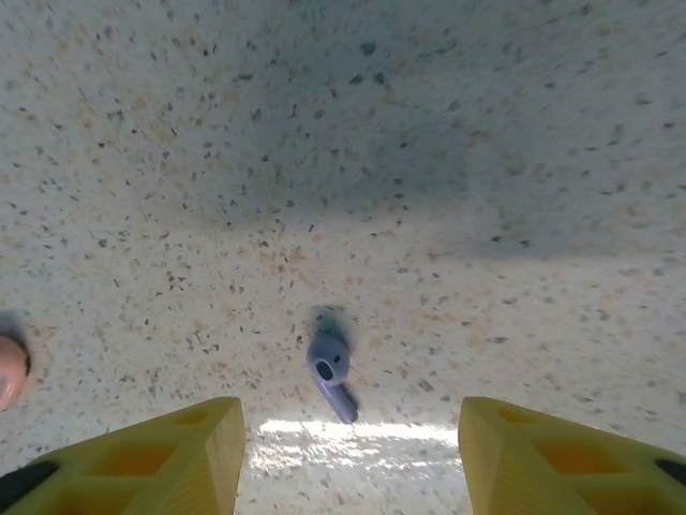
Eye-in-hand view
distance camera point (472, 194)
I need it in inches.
Roughly 4.9 inches.
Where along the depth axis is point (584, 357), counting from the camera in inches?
Roughly 5.0 inches.
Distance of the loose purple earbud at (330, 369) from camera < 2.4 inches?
No.
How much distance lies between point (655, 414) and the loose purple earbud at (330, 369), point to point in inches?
Roughly 4.0 inches.
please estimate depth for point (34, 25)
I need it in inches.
Roughly 5.3 inches.
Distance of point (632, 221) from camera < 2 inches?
No.
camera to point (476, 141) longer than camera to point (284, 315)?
No.
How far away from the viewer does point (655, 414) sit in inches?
Roughly 5.1 inches.
